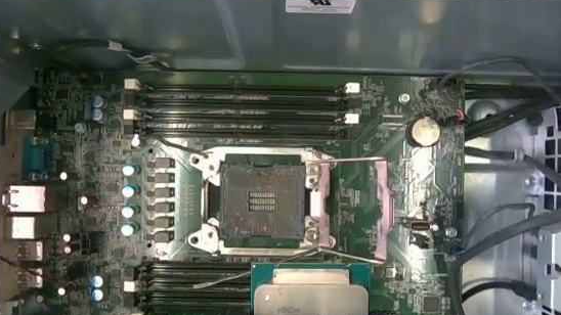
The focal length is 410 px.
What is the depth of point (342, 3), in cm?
17.6
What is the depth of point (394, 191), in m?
0.29
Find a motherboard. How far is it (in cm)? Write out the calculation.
Pixel: (183, 181)
Endpoints: (10, 239), (460, 239)
Size in pixels = 460 - 10 = 450 px
Physical size ~ 30.6 cm
Depth = focal length * physical size / size in pixels = 410 * 30.6 / 450 = 27.9 cm
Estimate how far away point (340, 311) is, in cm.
14.6
